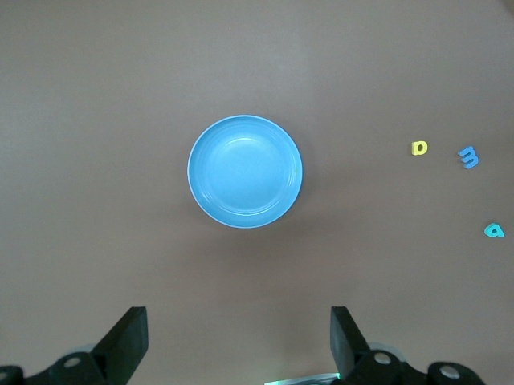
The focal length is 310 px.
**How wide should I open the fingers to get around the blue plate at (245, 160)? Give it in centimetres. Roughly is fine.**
19 centimetres.

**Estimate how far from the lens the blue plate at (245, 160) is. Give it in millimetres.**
546 millimetres.

